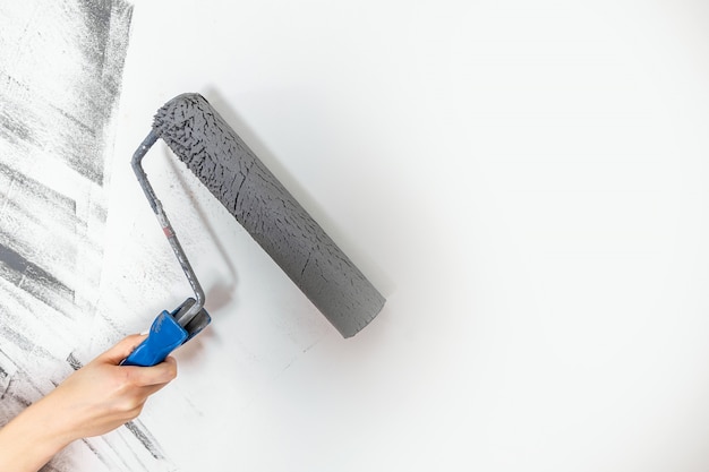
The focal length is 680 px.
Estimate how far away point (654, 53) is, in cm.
56.0
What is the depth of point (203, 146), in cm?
57.0
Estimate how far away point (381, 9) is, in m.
0.59
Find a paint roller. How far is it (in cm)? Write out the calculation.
Pixel: (256, 219)
Endpoints: (156, 114), (344, 336)
Span in the image = √((344 − 156)² + (336 − 114)²) = 291 px
True span ≈ 24.8 cm
Distance = focal length × true span / span in the image = 680 × 24.8 / 291 = 58.0 cm
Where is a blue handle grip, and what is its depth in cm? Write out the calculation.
Pixel: (168, 335)
Endpoints: (121, 365), (203, 308)
Span in the image = √((203 − 121)² + (365 − 308)²) = 100 px
True span ≈ 8.7 cm
Distance = focal length × true span / span in the image = 680 × 8.7 / 100 = 59.2 cm
